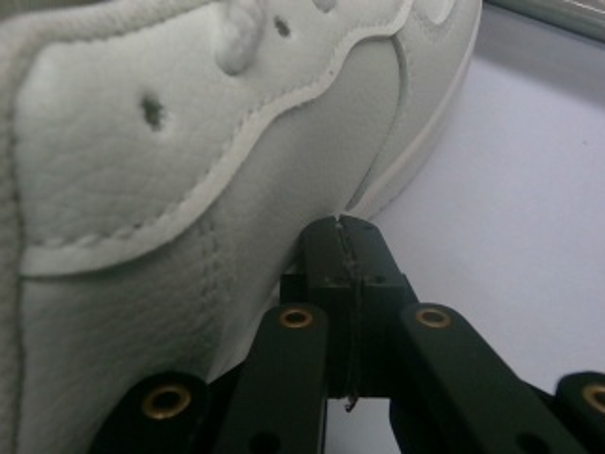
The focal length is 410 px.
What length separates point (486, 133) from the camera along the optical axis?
0.164 m

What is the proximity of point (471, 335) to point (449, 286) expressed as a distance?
7.3cm

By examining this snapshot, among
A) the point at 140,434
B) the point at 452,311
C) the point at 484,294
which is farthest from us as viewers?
the point at 484,294

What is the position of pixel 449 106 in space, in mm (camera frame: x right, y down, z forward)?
(59, -48, 164)

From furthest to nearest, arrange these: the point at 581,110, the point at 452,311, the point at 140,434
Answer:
the point at 581,110, the point at 452,311, the point at 140,434

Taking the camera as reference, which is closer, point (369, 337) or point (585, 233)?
point (369, 337)

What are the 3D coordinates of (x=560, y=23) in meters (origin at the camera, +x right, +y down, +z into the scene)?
(0.120, -0.095, 0.190)

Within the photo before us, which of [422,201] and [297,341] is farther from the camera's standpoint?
[422,201]

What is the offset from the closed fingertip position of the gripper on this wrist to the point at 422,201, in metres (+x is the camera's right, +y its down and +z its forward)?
(0.035, -0.016, 0.037)

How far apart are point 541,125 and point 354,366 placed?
142 millimetres

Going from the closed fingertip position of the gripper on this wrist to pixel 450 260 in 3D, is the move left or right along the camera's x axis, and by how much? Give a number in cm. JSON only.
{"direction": "right", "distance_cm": 4.2}

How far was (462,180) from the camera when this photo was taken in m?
0.154

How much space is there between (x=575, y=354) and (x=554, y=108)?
0.101 metres

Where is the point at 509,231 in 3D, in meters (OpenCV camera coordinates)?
(0.073, 0.002, 0.145)

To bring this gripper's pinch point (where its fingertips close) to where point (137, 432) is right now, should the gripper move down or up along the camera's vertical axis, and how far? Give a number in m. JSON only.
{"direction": "down", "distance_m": 0.020}

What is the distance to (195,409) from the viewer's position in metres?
0.055

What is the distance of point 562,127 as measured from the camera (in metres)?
0.166

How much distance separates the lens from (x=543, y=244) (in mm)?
143

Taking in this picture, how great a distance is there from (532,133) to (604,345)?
0.083 metres

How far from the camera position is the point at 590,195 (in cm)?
15.2

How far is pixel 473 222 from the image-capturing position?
5.77 inches

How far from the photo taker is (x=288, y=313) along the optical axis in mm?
72

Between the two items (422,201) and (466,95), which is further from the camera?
(466,95)

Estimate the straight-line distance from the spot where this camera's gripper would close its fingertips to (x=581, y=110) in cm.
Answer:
13.4

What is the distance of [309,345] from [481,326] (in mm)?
87

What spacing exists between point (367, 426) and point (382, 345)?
4.5 cm

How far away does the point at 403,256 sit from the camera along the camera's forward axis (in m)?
0.141
